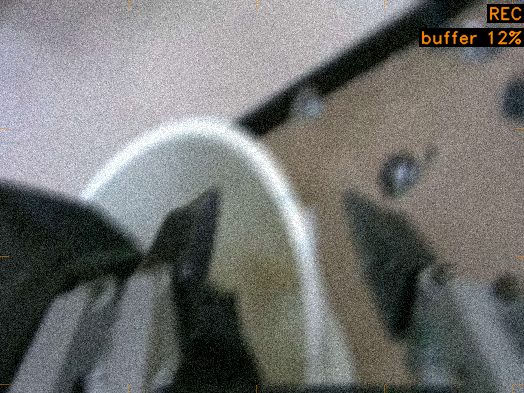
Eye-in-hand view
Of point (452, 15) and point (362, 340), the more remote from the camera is point (452, 15).
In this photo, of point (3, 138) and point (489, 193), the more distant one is point (3, 138).
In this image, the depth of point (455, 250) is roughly 36.1 cm.
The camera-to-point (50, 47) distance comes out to 36.5 cm.
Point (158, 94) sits 45.3 cm from the camera.
